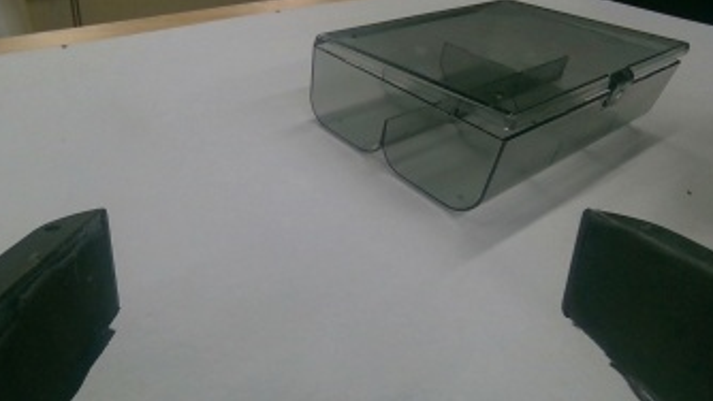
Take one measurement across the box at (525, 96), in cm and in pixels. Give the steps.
True size ≈ 21.2 cm
Opposite edges: (334, 133), (676, 68)
Size in the image = sqrt((676 - 334)^2 + (133 - 68)^2) = 348 px
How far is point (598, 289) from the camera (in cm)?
7.9
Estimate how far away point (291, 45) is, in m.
0.39
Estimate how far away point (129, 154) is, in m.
0.25
